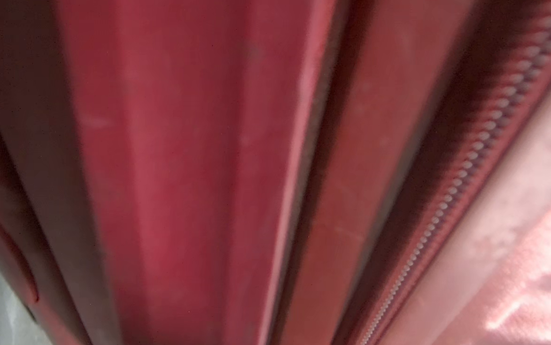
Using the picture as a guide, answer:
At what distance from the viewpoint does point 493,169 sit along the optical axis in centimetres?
7.0

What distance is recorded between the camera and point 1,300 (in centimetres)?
9.7

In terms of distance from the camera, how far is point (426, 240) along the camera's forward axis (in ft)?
0.262

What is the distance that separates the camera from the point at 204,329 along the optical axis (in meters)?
0.057

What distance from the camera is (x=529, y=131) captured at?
0.219ft

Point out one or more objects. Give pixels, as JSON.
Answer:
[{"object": "handle", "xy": [192, 162]}]

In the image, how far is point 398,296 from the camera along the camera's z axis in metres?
0.092
